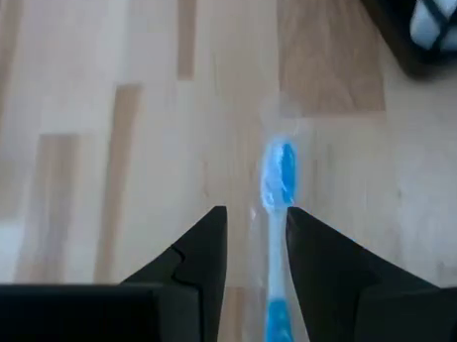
1. Is the wrapped blue-and-white toothbrush @ <279, 184> less than 0.046 m from where the fingers end? (Y/N)
Y.
